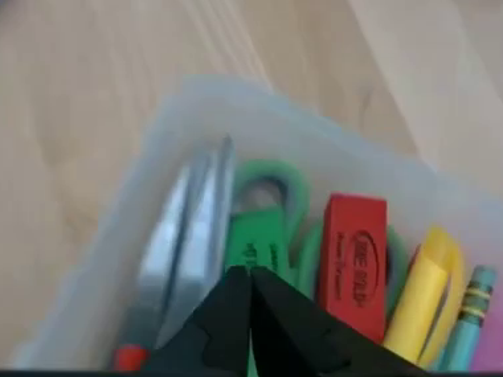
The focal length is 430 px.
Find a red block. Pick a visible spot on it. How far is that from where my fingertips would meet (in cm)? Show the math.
Where the fingertips would meet: pixel (248, 281), depth ≈ 10.9 cm
Red block: pixel (354, 262), depth ≈ 14.0 cm
Ahead = object depth − fingertip depth = 14.0 − 10.9 = 3.1 cm
Right of the fingertips ≈ 3.7 cm
Down from the fingertips ≈ -0.1 cm
Distance = √(ahead² + right² + down²) = √(3.1² + 3.7² + (-0.1)²) = 4.8 cm
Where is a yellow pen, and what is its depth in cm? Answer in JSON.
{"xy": [421, 290], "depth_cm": 13.7}
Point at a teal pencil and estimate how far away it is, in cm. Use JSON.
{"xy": [466, 315], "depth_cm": 13.9}
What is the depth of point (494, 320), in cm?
14.0
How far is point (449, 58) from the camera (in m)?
0.185
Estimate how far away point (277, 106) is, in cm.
17.3
